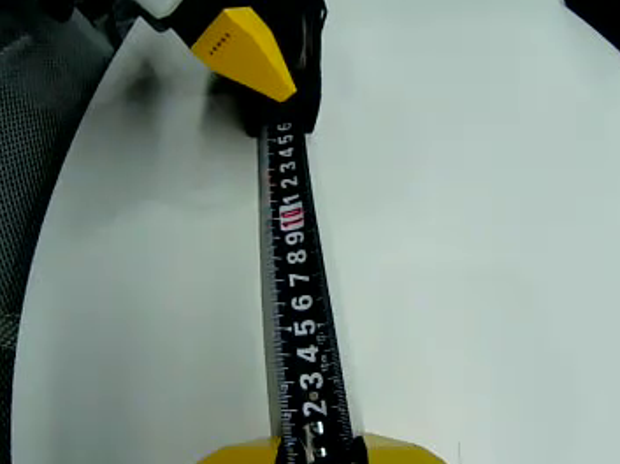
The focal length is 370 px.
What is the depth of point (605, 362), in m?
0.131
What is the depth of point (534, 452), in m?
0.116
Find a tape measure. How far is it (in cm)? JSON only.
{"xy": [304, 362], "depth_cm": 12.7}
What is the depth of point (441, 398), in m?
0.129
